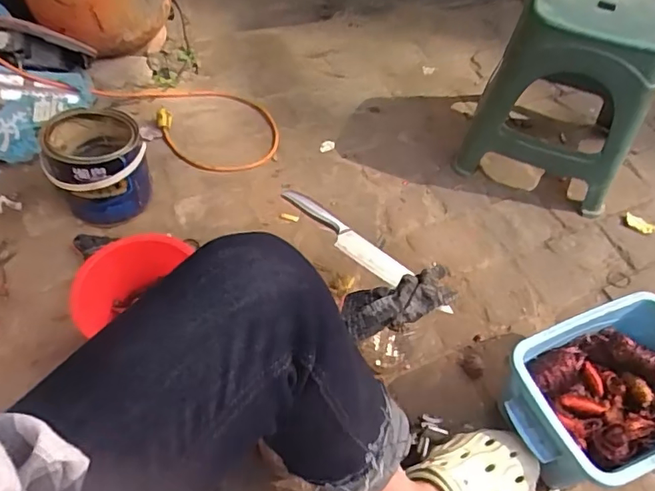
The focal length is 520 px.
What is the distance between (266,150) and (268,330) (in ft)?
2.526

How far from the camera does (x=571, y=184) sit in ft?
3.444

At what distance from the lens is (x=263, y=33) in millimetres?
1341

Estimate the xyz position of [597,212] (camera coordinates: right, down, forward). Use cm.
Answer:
(50.7, -6.2, 98.0)

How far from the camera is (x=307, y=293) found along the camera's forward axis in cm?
37.6

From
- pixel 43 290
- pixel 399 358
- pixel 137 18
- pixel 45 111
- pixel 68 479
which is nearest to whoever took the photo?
pixel 68 479

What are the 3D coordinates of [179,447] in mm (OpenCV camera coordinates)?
(-99, 135, 349)

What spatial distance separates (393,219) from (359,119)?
286mm

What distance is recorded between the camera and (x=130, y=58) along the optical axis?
1.213m

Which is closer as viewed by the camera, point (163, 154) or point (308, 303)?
point (308, 303)

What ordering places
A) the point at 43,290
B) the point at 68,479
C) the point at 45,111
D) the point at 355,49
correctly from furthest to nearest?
1. the point at 355,49
2. the point at 45,111
3. the point at 43,290
4. the point at 68,479

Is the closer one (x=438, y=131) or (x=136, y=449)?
(x=136, y=449)

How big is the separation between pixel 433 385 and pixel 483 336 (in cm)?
12.2

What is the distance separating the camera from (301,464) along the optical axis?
1.574 feet

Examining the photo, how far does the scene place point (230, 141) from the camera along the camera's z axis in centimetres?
109.9

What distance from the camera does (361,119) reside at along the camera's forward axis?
1.143 m

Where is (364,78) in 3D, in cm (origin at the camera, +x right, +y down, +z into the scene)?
(8.6, -38.9, 121.6)

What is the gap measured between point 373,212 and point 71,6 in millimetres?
767

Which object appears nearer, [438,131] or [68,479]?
[68,479]

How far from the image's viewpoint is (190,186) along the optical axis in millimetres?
1033

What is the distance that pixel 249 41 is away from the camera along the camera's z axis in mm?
1335

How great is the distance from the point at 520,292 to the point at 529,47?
0.408 metres

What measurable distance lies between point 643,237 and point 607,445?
0.467 metres
